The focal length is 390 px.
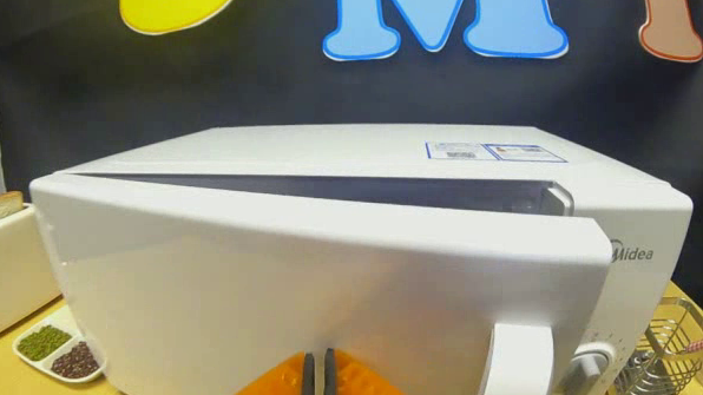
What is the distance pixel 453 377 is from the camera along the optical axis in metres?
0.122

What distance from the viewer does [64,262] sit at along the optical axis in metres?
0.193

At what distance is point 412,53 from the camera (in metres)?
0.455

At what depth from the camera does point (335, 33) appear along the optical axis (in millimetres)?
470

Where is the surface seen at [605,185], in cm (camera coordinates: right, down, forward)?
(10.6, -0.6, 13.6)

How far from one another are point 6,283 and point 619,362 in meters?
0.608

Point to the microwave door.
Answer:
[314,294]

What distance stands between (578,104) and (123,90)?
2.254 feet

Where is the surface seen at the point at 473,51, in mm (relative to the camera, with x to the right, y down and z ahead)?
(155, -208, 434)

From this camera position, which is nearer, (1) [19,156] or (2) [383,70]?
(2) [383,70]

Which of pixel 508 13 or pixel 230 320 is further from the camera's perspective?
pixel 508 13

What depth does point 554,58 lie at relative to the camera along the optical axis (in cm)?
40.9

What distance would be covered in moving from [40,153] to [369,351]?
80.9 cm

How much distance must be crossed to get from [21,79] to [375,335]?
884mm

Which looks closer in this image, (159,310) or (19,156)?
(159,310)

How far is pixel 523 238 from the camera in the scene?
4.11 inches

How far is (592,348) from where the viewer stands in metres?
0.146

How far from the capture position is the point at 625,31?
0.366 meters
